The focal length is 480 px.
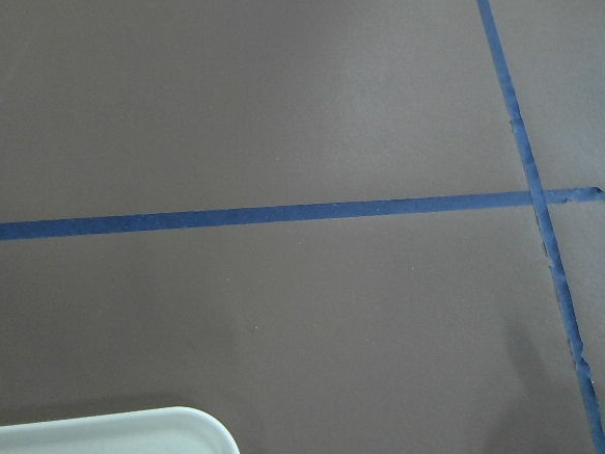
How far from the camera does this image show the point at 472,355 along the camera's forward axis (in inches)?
11.38

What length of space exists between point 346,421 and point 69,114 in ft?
0.789

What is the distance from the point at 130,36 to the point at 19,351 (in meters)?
0.200

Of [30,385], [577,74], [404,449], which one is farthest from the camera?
[577,74]

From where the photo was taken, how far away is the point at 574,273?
0.316 meters

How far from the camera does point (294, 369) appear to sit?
270mm

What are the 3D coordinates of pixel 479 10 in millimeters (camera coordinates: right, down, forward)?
(134, -163, 364)

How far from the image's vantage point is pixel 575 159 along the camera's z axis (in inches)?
13.41

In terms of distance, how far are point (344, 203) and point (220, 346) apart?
113 mm

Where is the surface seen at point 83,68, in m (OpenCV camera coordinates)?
(-0.136, -0.099, 0.298)

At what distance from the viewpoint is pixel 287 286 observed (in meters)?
0.282

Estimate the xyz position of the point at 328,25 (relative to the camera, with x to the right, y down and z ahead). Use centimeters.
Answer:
(1.8, -14.1, 33.7)

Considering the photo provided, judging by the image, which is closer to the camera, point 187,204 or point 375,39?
point 187,204

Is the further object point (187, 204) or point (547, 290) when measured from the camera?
point (547, 290)

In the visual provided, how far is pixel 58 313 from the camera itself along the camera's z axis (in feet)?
0.845

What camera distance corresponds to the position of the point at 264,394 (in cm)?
26.4

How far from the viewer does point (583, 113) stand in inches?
13.90

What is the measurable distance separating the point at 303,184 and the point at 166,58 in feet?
0.395

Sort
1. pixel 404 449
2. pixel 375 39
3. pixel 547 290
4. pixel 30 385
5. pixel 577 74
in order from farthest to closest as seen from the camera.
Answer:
pixel 577 74, pixel 375 39, pixel 547 290, pixel 404 449, pixel 30 385

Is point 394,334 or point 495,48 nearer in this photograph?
point 394,334

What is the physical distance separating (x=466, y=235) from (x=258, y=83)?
0.166 metres

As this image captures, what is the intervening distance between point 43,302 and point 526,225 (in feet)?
0.972

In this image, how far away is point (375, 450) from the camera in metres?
0.265
